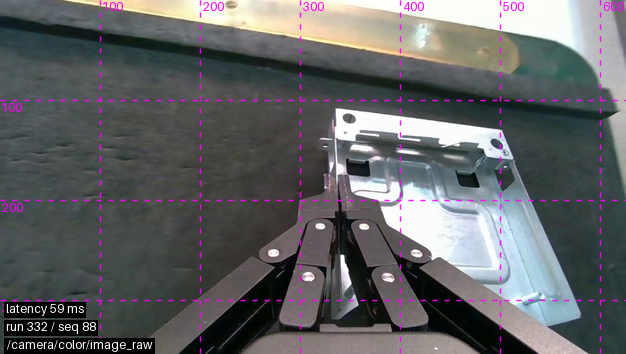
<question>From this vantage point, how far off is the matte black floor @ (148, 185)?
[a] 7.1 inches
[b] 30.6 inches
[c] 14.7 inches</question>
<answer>[a]</answer>
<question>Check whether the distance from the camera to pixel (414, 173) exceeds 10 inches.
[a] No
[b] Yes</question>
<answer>[a]</answer>
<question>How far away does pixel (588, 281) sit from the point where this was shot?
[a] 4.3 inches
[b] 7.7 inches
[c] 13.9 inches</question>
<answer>[b]</answer>
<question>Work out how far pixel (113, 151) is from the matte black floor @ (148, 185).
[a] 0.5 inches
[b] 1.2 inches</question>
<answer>[b]</answer>
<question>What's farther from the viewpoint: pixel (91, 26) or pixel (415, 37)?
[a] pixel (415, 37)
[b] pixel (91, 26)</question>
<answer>[a]</answer>
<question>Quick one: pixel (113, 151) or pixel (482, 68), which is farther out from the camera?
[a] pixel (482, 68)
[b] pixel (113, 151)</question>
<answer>[a]</answer>
